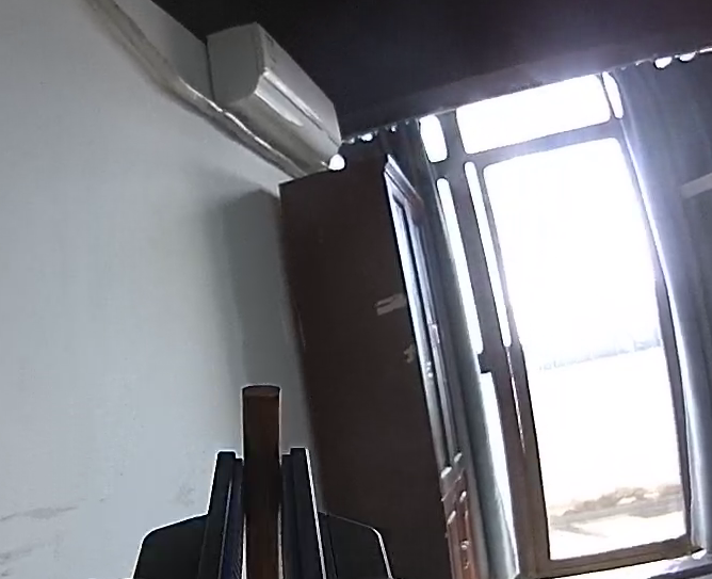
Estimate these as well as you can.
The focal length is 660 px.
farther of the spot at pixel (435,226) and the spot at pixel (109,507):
The spot at pixel (435,226)
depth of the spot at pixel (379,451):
2.25 m
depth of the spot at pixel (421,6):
2.70 m
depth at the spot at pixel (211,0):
2.26 m
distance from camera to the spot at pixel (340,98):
3.12 m
